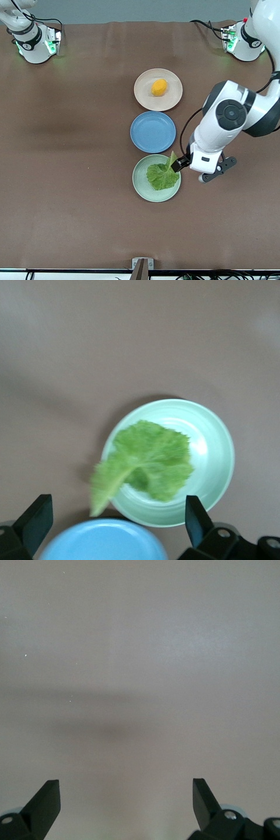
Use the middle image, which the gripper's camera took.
To grab the lettuce at (151, 461), do I steer left or right?
right
Which direction and how far sideways to align the fingertips with the mint plate at (213, 449)?
right 5.3 inches
From the fingertips, how far forward (along the gripper axis) is the lettuce at (151, 461)?
6.8 inches
